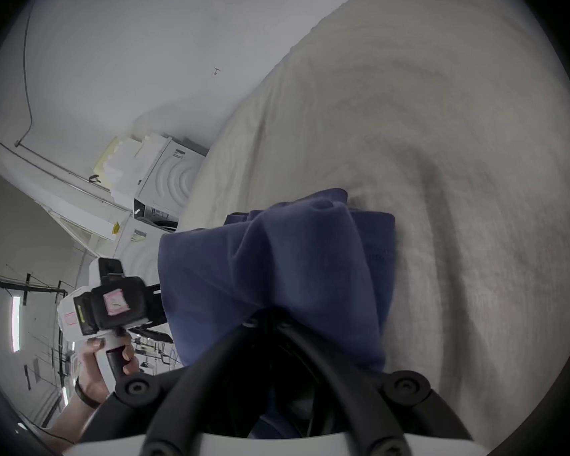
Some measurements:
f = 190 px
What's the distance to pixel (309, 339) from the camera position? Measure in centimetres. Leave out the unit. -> 7.3
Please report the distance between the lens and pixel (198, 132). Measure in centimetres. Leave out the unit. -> 124.2
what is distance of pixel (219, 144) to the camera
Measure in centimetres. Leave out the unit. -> 75.6
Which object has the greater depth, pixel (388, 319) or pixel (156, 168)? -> pixel (156, 168)
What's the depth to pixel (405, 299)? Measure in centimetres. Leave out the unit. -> 6.5
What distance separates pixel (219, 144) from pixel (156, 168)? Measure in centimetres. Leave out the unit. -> 60.5
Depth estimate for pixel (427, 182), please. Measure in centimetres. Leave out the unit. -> 7.1
